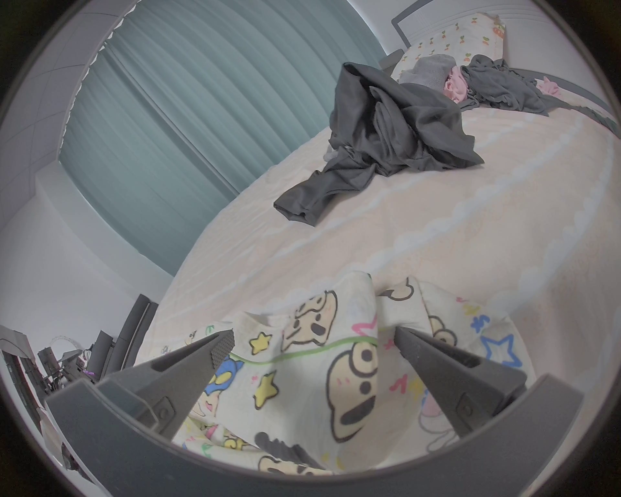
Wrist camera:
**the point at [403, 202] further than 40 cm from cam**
Nope.

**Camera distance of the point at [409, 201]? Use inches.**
Looks like 5.9 in.

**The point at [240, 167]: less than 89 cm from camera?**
Nope.

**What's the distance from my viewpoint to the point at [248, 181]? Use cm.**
Roughly 132.6 cm from the viewpoint.

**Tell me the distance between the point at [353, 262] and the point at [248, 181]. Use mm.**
My estimate is 1437 mm.

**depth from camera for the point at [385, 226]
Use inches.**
I'd say 5.9 in.

